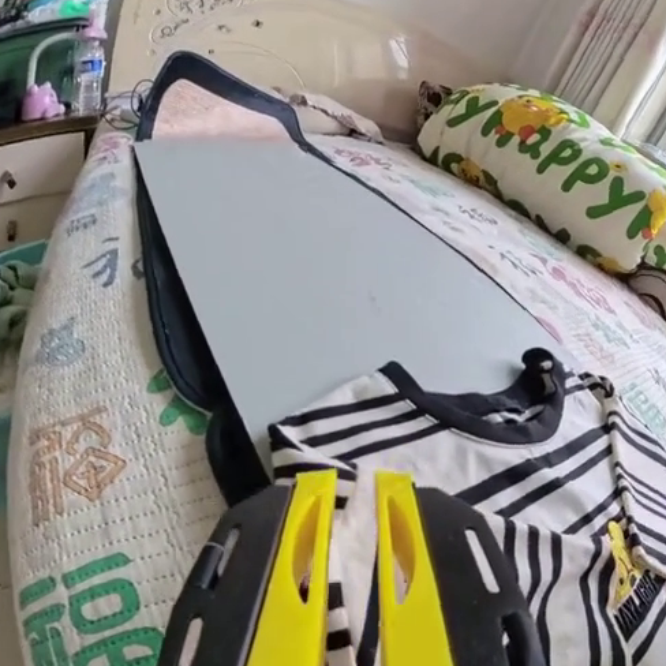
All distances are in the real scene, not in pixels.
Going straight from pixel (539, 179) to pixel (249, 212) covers 1.109 metres.
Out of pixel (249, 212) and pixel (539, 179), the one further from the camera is pixel (539, 179).
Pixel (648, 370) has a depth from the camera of 0.571 metres.
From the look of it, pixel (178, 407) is 0.255 metres from the camera.
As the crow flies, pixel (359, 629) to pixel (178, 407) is 0.188 metres.
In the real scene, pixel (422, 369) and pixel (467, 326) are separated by 0.123 metres, point to point.
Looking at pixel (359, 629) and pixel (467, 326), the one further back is pixel (467, 326).
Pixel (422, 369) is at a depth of 0.329 metres.
